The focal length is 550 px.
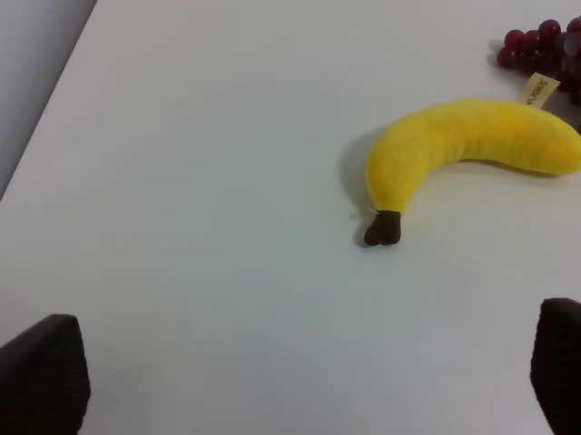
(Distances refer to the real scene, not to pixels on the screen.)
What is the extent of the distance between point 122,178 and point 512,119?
0.984 feet

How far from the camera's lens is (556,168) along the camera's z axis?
1.378 feet

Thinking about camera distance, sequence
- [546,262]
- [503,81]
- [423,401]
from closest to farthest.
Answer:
1. [423,401]
2. [546,262]
3. [503,81]

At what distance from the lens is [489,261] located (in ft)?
1.314

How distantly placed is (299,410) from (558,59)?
1.189 feet

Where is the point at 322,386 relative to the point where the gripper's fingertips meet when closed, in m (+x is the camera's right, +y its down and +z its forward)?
(0.015, 0.079, 0.232)

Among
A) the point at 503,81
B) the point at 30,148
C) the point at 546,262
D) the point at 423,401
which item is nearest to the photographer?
the point at 423,401

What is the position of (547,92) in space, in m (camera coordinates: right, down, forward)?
(0.199, -0.099, 0.438)

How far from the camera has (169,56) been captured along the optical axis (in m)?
0.511

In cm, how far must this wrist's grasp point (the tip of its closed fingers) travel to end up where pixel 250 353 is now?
25.3

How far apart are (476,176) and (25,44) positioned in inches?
16.13

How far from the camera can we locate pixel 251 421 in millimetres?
340

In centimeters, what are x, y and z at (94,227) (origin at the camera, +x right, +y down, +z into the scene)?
(-14.7, 0.7, 41.4)

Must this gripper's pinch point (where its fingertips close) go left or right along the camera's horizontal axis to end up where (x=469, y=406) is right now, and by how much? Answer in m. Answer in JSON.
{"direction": "right", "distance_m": 0.106}

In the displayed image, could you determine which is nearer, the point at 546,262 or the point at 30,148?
the point at 546,262

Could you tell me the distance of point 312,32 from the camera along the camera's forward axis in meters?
0.531

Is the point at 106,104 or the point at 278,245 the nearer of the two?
the point at 278,245

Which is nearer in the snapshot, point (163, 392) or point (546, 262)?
point (163, 392)

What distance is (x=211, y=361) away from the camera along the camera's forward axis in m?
0.360

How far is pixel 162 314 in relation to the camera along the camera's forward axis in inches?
14.86

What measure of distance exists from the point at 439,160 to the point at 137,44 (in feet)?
0.980

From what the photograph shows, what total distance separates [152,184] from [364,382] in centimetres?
22.0

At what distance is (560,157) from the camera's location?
413 millimetres

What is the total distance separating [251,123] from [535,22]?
0.299 meters

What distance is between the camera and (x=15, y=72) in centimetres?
49.1

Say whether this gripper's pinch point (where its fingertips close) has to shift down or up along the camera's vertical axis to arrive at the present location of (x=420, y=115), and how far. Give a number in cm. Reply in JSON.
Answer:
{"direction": "up", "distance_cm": 10.5}

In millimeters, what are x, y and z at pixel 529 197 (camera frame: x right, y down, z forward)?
(182, -17, 431)
